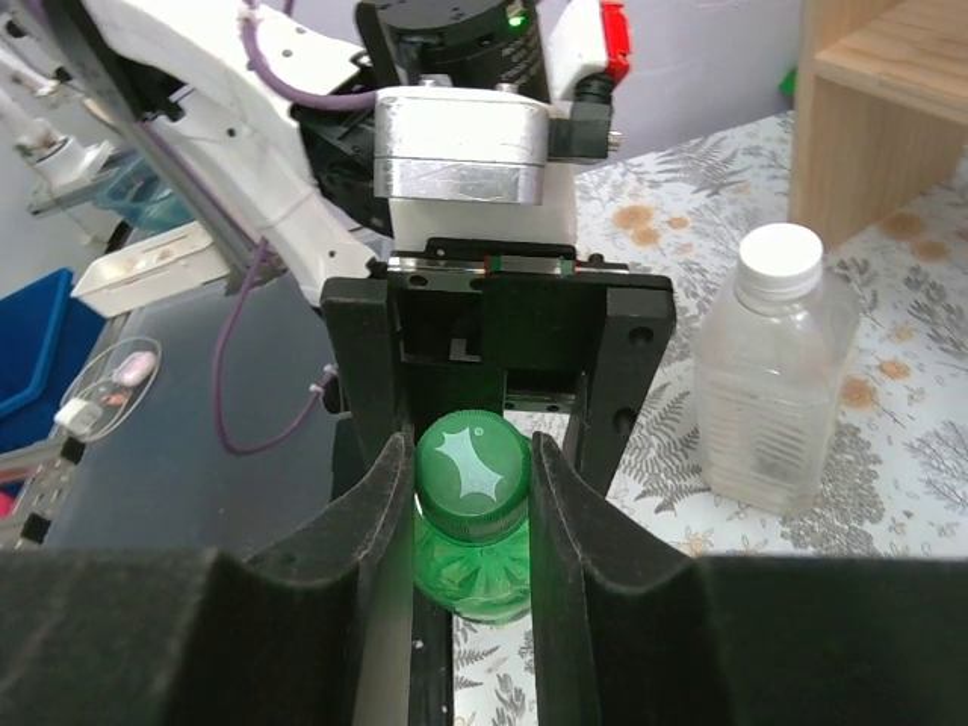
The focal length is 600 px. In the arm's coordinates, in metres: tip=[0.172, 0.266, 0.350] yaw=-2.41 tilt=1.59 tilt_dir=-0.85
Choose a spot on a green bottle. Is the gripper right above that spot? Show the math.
Green bottle: pixel (472, 560)
Going straight down, the gripper lands at: (637, 720)
Gap right in the picture ≈ -0.013 m
Gap up in the picture ≈ -0.014 m, after correcting for the viewing angle (in raw pixels, the point is above the landing spot)
Picture right, in the arm's axes = (cos(yaw), sin(yaw)) = (cos(-2.41), sin(-2.41)) = (-0.744, -0.668)
Picture up, in the arm's axes = (-sin(yaw), cos(yaw)) = (0.668, -0.744)
Move = gap right × picture right + gap up × picture up = -0.013 × (-0.744, -0.668) + (-0.014) × (0.668, -0.744) = (0.000, 0.019) m
New position = tip + move = (0.172, 0.266) + (0.000, 0.019) = (0.172, 0.285) m
Length of the move = √(0.000² + 0.019²) = 0.019 m
Lined up (within 0.02 m)? 0.019 < 0.02, so yes
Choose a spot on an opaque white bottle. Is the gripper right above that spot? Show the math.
Opaque white bottle: pixel (775, 339)
Going straight down, the gripper lands at: (637, 720)
Gap right in the picture ≈ 0.117 m
Gap up in the picture ≈ 0.134 m
Picture right, in the arm's axes = (cos(yaw), sin(yaw)) = (cos(-2.41), sin(-2.41)) = (-0.744, -0.668)
Picture up, in the arm's axes = (-sin(yaw), cos(yaw)) = (0.668, -0.744)
Move = gap right × picture right + gap up × picture up = 0.117 × (-0.744, -0.668) + 0.134 × (0.668, -0.744) = (0.002, -0.178) m
New position = tip + move = (0.172, 0.266) + (0.002, -0.178) = (0.174, 0.088) m
Length of the move = √(0.002² + (-0.178)²) = 0.178 m
Lined up (within 0.02 m)? 0.178 ≥ 0.02, so no
